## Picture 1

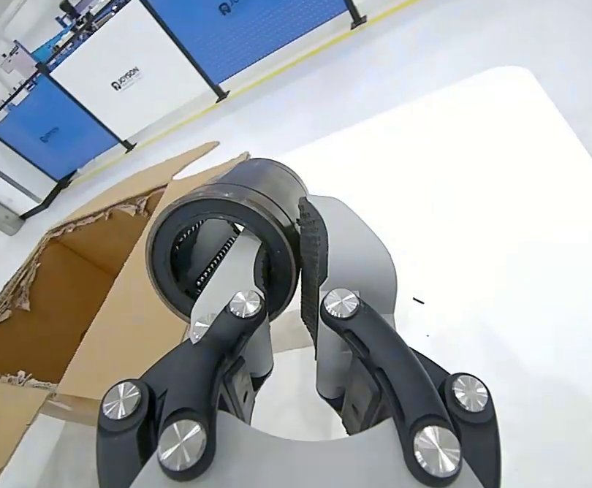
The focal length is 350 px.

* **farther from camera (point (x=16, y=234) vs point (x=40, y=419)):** point (x=16, y=234)
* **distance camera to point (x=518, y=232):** 316 millimetres
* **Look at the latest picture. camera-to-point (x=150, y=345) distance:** 273 millimetres
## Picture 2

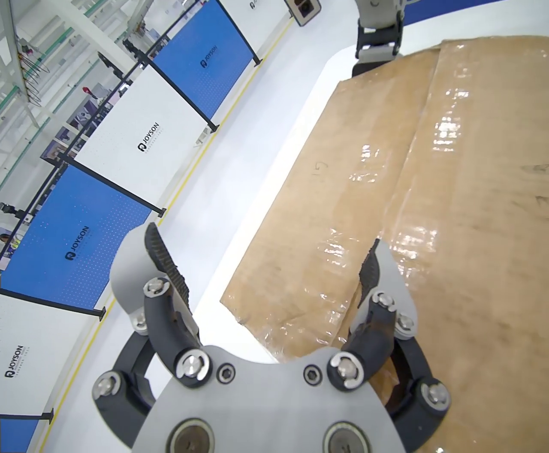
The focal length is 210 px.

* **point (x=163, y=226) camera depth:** 2443 millimetres
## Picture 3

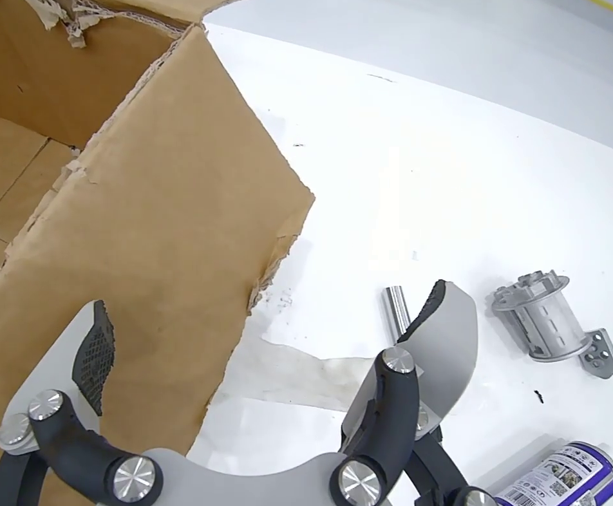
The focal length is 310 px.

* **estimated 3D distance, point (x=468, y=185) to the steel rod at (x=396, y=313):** 175 millimetres
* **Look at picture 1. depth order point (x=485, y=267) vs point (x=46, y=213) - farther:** point (x=46, y=213)
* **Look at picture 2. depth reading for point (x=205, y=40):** 2706 millimetres
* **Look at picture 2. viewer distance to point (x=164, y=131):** 2580 millimetres
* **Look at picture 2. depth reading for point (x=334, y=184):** 190 millimetres
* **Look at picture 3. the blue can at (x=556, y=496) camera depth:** 213 millimetres
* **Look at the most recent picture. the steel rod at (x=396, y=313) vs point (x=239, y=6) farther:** point (x=239, y=6)
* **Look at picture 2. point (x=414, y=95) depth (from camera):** 180 millimetres
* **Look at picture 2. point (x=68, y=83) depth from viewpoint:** 4035 millimetres
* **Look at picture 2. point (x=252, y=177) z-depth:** 1840 millimetres
